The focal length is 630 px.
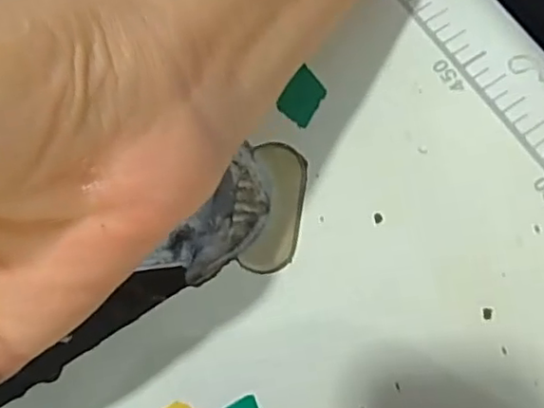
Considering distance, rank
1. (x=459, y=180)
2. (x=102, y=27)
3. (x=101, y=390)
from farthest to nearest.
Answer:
1. (x=459, y=180)
2. (x=101, y=390)
3. (x=102, y=27)

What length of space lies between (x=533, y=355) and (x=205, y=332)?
0.095 meters

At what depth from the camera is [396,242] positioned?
195 mm

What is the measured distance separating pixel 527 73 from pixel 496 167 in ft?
0.117

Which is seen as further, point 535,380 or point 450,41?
point 450,41

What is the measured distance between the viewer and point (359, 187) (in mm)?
200

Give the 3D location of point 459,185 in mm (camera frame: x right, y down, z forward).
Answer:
(58, -6, 203)

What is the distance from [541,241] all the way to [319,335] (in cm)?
7.5

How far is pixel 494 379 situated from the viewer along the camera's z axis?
187 millimetres

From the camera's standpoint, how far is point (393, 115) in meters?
0.208

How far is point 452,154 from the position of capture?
206 mm

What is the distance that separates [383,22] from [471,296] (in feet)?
0.310

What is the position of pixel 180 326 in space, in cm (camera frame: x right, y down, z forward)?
(-2.7, 3.5, 18.0)

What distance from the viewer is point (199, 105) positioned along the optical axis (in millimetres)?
131

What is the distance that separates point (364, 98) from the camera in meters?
0.209

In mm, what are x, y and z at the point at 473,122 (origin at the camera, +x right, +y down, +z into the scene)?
(64, -26, 211)

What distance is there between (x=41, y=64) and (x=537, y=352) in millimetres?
159

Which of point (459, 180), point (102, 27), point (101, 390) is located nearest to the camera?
point (102, 27)

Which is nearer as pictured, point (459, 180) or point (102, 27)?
point (102, 27)

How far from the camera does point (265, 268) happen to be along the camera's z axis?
18.8cm

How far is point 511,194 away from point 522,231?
1.2 centimetres

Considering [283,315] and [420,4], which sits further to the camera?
[420,4]

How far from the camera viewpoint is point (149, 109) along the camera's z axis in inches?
4.79
